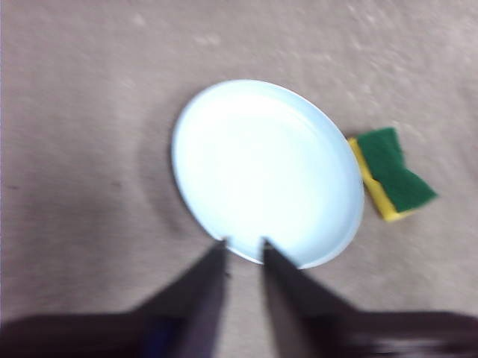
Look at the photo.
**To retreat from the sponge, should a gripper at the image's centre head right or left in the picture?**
left

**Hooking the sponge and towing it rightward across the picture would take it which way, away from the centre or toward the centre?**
away from the centre

